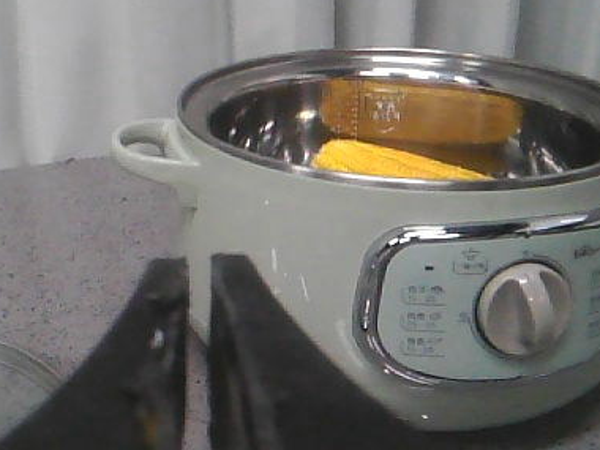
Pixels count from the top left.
If the corn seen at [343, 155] were picked up and set down at the round knob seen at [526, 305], it would have traveled across the image to the right.
Toward the round knob, the corn must move in the image in this vertical direction: down.
The depth of the round knob relative to the corn, from the camera's perspective: closer.
